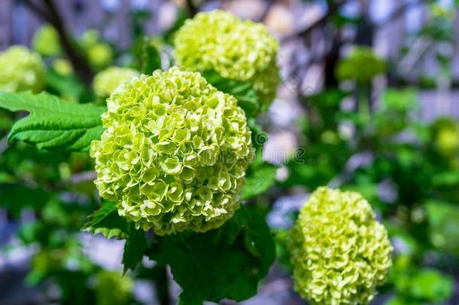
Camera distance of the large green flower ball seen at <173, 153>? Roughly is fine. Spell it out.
Thirty-two centimetres
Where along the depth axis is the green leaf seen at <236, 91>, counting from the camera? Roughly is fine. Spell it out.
Thirty-eight centimetres
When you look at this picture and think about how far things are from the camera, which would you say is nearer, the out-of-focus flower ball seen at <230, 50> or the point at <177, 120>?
The point at <177, 120>
